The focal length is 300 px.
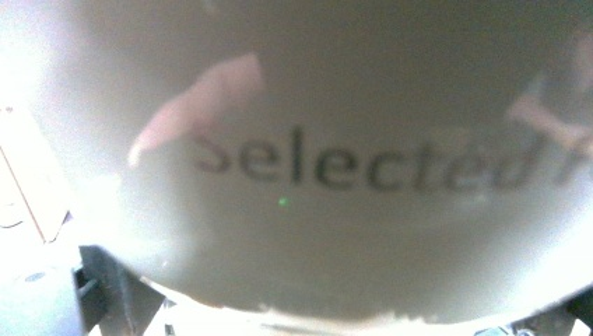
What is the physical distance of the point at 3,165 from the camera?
44.43 inches

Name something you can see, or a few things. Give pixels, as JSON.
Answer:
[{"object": "jar", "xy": [336, 231]}]
